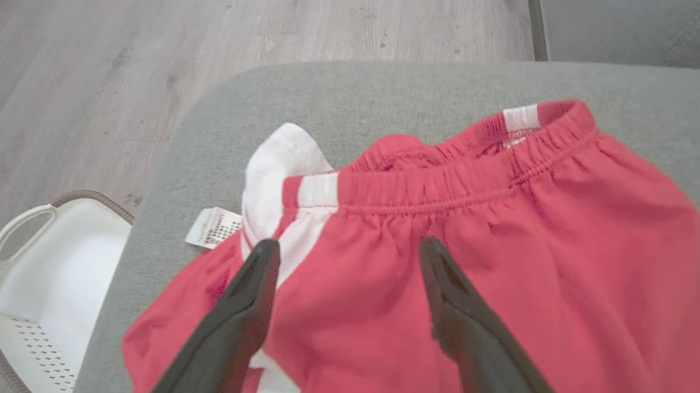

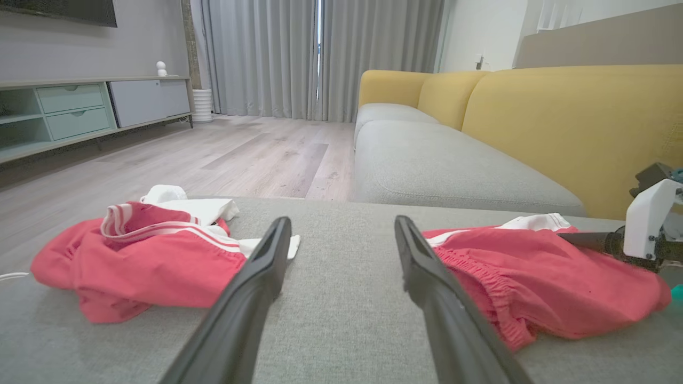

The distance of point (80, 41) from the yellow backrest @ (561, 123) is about 2900 millimetres.
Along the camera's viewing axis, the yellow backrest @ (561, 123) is 798 millimetres out.
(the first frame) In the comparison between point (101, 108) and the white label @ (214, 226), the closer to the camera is the white label @ (214, 226).
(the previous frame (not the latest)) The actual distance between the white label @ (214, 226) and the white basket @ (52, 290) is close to 490 millimetres.
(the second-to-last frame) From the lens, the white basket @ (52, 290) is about 528 millimetres away.
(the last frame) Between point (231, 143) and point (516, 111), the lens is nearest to point (516, 111).
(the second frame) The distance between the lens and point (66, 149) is 1782 millimetres.
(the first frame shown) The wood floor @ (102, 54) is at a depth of 960 millimetres.
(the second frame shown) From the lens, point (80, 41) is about 1756 millimetres away.
